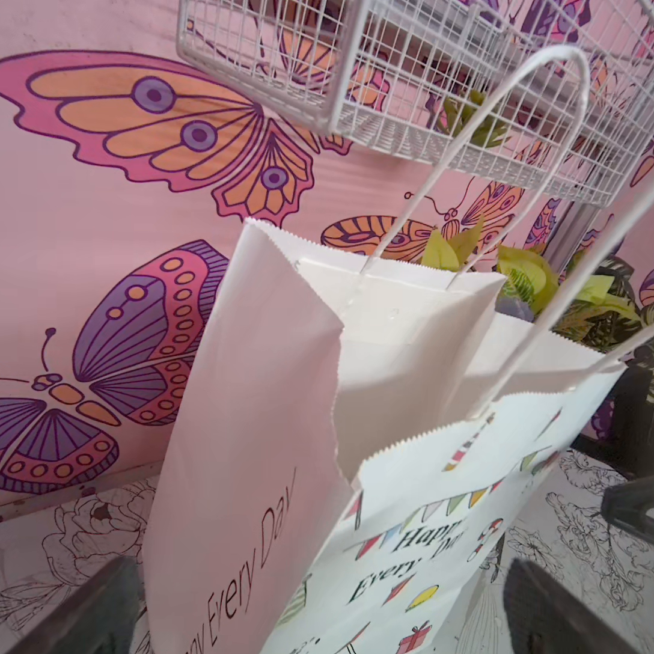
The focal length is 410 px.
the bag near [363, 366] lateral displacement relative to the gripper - 2.2 centimetres to the right.
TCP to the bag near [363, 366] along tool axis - 15.5 centimetres.
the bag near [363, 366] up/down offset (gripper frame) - 3.1 centimetres down.
